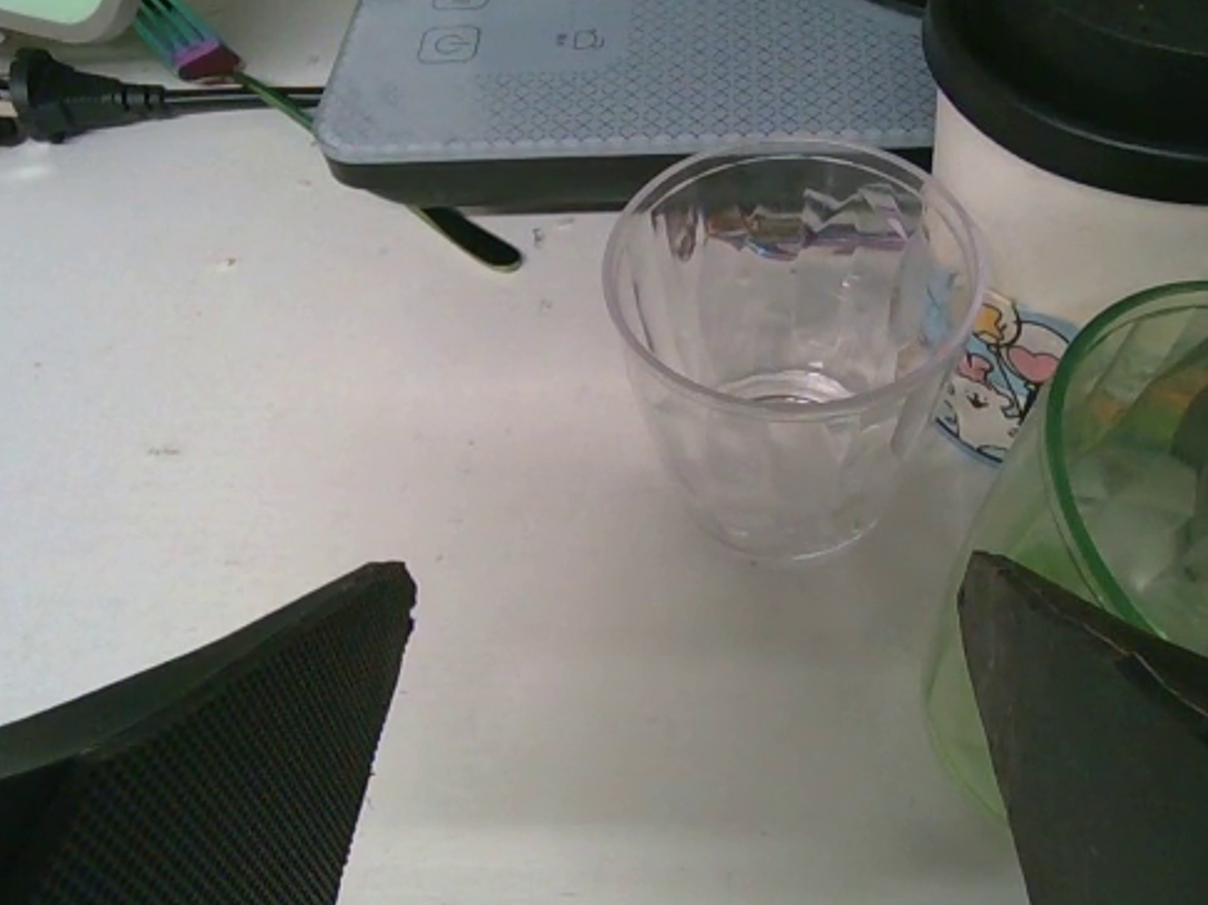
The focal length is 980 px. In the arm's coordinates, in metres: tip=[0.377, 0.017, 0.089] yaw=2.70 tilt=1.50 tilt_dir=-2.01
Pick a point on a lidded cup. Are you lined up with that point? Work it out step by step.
Lidded cup: pixel (1179, 90)
Spot straight below the gripper: (687, 762)
Offset right in the picture ≈ 0.085 m
Offset up in the picture ≈ 0.062 m
Picture right, in the arm's axes = (cos(yaw), sin(yaw)) = (cos(2.70), sin(2.70)) = (-0.904, 0.427)
Picture up, in the arm's axes = (-sin(yaw), cos(yaw)) = (-0.427, -0.904)
Move = offset right × picture right + offset up × picture up = 0.085 × (-0.904, 0.427) + 0.062 × (-0.427, -0.904) = (-0.103, -0.020) m
New position = tip + move = (0.377, 0.017) + (-0.103, -0.020) = (0.274, -0.003) m
Distance to move = √((-0.103)² + (-0.020)²) = 0.105 m
Lined up (within 0.02 m)? 0.105 ≥ 0.02, so no
